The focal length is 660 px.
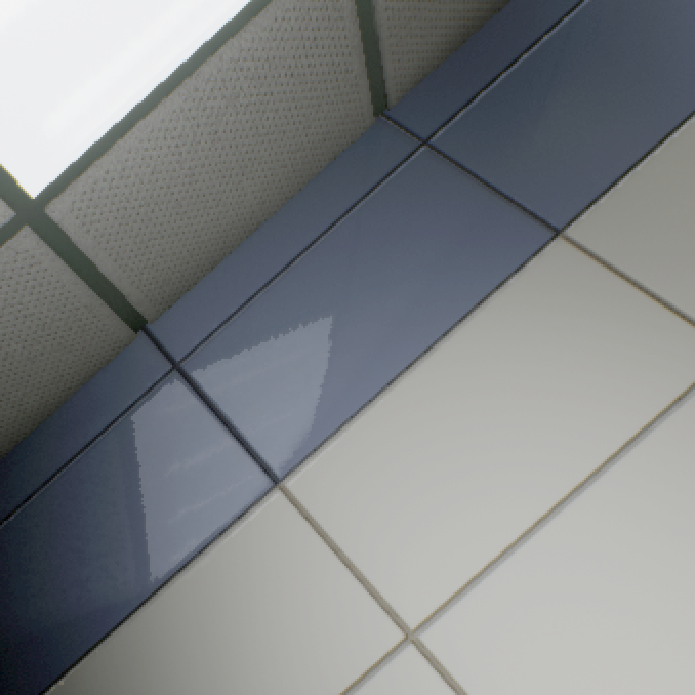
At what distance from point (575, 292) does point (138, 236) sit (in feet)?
3.78

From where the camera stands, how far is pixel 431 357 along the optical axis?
182 centimetres

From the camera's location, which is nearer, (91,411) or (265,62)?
(265,62)

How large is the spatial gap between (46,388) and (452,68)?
1.59m

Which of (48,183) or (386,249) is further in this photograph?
(386,249)

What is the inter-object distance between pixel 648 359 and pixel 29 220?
1.52m

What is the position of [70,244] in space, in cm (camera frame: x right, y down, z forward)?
(-71, -26, 163)

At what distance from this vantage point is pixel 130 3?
4.49 feet

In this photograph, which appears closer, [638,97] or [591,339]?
[591,339]

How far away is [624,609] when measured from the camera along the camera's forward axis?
1486 millimetres

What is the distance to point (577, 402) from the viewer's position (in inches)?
67.1

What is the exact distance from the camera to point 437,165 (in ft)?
6.83

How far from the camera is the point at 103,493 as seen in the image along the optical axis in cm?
179

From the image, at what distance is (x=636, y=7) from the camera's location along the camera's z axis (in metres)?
2.20

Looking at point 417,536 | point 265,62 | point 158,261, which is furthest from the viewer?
point 158,261

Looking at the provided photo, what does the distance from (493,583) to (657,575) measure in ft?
1.10

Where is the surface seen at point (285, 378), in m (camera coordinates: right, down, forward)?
(-0.18, 0.09, 1.86)

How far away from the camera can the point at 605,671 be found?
1.44 meters

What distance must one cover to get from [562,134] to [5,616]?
2090 millimetres

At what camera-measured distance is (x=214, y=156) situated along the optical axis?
1.79 metres

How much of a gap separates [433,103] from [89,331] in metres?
1.26

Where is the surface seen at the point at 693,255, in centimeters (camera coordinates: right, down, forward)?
(83, -21, 183)

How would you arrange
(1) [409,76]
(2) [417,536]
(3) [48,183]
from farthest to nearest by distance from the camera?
1. (1) [409,76]
2. (2) [417,536]
3. (3) [48,183]
